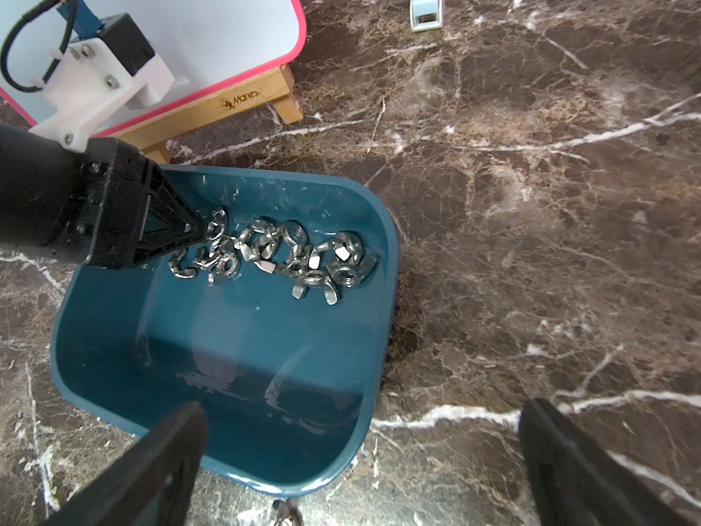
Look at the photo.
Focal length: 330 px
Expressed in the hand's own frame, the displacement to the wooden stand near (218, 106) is twelve centimetres to the left, six centimetres up and twenty-three centimetres forward.
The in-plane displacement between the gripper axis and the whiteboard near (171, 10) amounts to fourteen centimetres to the left and twelve centimetres up.
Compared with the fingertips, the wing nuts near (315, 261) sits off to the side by three centimetres to the left.
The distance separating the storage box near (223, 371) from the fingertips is twenty centimetres.
